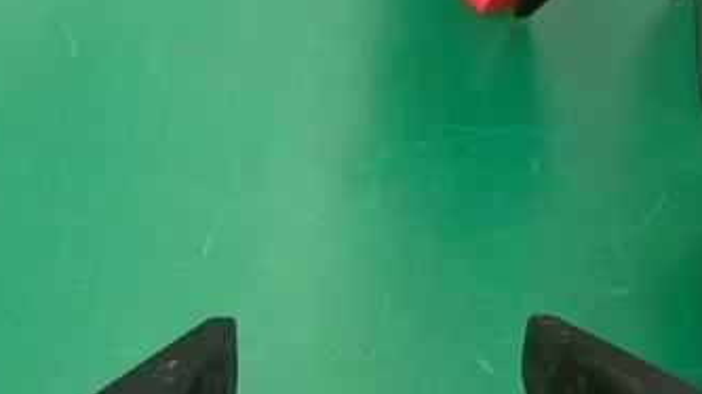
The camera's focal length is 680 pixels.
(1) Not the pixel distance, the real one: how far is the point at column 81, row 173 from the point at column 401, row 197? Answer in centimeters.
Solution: I get 16.7 cm.
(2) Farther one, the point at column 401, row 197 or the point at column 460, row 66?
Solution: The point at column 460, row 66.
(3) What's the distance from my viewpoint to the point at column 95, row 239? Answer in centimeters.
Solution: Around 32.6 cm.
